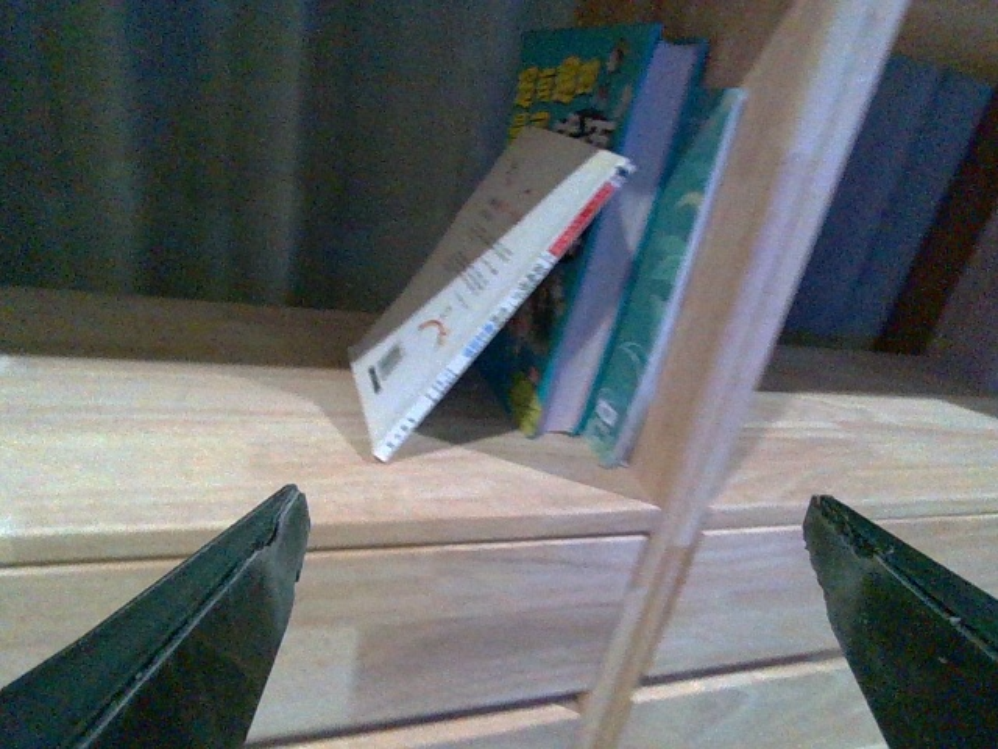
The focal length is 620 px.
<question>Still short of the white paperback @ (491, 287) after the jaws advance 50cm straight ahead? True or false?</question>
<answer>false</answer>
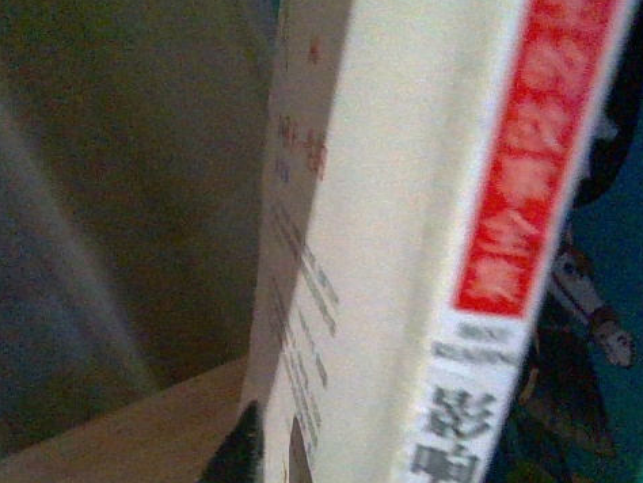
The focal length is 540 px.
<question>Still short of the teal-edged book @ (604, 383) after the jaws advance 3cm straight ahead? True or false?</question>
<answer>false</answer>
